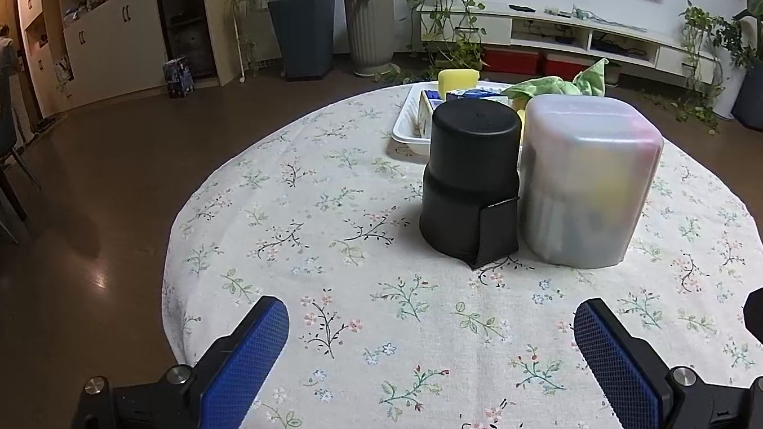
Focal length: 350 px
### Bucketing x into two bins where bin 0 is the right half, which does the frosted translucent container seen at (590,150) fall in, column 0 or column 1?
Column 0.

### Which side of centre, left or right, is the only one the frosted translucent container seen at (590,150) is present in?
Right.

